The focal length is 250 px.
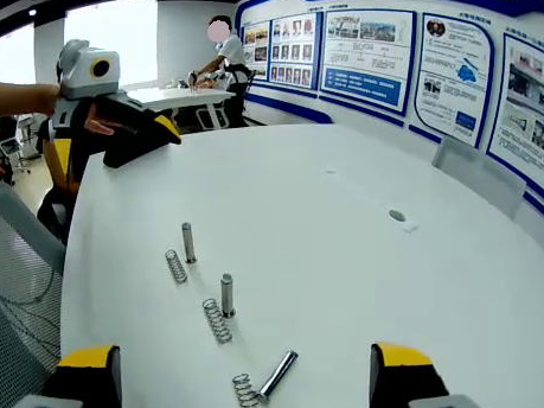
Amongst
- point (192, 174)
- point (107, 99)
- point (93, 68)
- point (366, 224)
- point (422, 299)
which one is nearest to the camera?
point (93, 68)

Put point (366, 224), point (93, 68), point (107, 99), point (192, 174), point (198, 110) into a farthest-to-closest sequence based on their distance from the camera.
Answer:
point (198, 110) > point (192, 174) > point (366, 224) > point (107, 99) > point (93, 68)

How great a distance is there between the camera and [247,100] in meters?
4.311

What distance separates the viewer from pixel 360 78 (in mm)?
2252

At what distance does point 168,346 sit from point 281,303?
0.134 metres

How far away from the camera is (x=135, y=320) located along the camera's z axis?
22.1cm

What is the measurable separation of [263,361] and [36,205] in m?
2.869

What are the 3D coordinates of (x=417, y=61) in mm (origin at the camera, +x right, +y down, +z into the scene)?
(1289, -1268, 1648)

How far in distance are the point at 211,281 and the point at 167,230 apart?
5.15 inches

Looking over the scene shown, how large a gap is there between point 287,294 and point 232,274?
7.3 centimetres

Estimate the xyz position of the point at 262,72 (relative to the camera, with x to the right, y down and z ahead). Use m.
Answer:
(-0.106, -2.149, 3.703)

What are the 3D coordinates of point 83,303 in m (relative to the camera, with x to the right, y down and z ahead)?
(-0.228, 0.116, 0.223)

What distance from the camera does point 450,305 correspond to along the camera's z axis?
276 millimetres

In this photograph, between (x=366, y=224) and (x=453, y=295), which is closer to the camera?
(x=453, y=295)

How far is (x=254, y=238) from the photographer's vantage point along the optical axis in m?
0.368

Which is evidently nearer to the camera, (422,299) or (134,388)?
(134,388)

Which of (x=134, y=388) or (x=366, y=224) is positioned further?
(x=366, y=224)

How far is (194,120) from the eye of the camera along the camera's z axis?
8.068 feet

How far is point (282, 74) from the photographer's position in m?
3.287

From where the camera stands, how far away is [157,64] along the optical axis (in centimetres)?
362.6

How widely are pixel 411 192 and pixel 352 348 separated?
505 millimetres

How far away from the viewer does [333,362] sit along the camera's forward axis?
0.208 metres

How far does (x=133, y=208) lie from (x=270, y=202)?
25.9 cm
